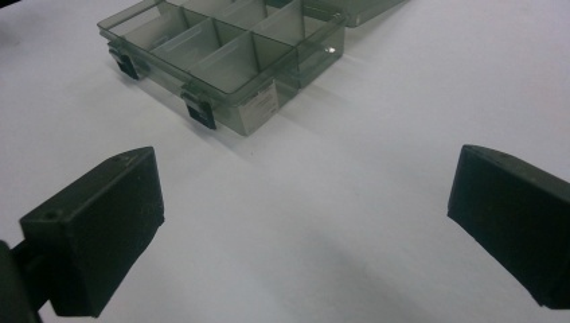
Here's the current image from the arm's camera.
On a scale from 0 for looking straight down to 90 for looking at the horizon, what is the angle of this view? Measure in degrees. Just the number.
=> 39
